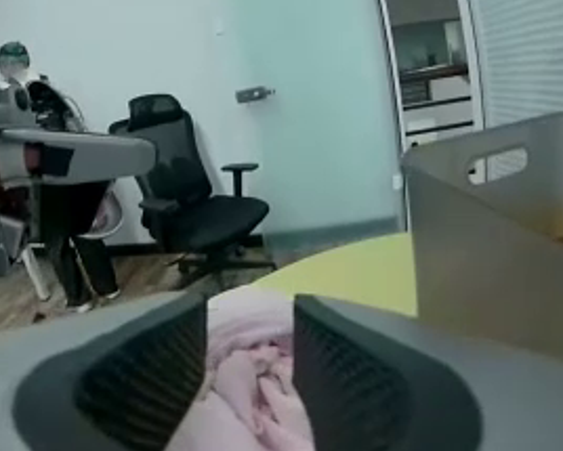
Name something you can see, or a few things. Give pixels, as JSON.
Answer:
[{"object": "pink folds", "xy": [240, 412]}]

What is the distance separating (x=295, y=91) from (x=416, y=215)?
5.755 feet

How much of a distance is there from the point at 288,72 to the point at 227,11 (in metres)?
0.545

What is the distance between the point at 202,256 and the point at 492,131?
2.019m

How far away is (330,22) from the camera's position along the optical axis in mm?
1613

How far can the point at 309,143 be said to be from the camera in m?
1.946

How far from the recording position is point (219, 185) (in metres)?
2.107

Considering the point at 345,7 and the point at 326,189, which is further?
the point at 326,189

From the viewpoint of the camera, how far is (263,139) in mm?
1953

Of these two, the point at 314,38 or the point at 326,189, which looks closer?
the point at 314,38

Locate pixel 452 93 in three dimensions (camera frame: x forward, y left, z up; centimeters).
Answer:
(203.5, -126.4, 88.9)

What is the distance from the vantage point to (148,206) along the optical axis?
1406mm

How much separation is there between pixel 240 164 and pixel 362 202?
2.762ft

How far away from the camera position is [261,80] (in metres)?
1.791

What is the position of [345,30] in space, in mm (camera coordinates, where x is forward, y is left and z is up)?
(1630, -409, 1128)

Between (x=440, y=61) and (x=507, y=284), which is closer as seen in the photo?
(x=507, y=284)

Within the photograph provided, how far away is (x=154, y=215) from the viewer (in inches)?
59.48

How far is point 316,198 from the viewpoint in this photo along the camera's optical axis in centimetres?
209.9
